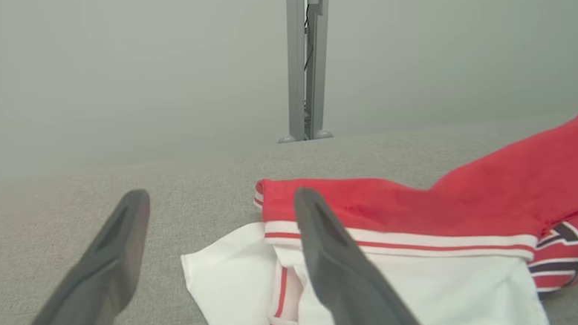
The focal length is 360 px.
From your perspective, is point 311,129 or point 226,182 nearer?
point 226,182

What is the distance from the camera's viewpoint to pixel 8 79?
0.614m

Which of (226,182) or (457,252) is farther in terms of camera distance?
(226,182)

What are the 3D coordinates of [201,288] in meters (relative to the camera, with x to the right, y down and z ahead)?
(-0.062, 0.089, 0.245)

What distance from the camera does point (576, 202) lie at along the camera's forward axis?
248mm

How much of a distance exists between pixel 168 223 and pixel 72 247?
8.6 cm

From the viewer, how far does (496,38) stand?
75.3cm

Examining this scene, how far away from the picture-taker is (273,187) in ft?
0.923

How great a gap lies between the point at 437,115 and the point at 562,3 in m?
0.284

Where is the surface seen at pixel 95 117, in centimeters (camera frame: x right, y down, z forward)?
(-39.1, -9.2, 68.3)

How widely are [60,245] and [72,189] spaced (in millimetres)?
110

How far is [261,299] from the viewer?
0.238 metres

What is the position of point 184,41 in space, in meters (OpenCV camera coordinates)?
(-0.192, -0.221, 0.648)

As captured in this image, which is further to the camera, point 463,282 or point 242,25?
point 242,25

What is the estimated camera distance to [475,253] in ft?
0.762

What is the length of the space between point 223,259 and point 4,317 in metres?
0.164

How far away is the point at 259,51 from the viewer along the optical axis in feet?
2.239

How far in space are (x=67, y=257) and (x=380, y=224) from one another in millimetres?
250

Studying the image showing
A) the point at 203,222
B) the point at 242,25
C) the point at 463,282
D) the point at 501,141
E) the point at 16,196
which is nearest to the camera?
the point at 463,282

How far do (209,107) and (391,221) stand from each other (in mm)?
532

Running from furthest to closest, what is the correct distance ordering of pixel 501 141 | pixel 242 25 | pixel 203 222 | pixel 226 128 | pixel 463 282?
pixel 226 128
pixel 242 25
pixel 501 141
pixel 203 222
pixel 463 282

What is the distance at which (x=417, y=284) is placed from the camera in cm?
21.8

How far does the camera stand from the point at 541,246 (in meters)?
0.236
